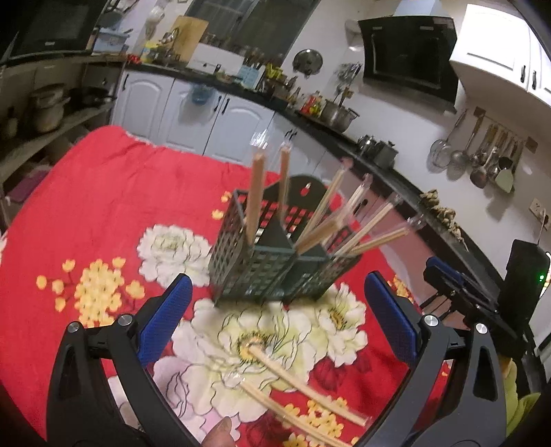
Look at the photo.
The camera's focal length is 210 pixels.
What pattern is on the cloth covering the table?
It has large white flowers and small yellow flowers on a red background.

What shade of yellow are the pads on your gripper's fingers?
They're blue, not yellow.

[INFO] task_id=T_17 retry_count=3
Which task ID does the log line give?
T_17

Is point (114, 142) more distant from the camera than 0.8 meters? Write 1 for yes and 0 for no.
0

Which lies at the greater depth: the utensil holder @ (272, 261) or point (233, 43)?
point (233, 43)

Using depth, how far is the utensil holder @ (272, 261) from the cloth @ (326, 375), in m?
0.171

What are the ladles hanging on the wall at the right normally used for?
Scooping and serving food

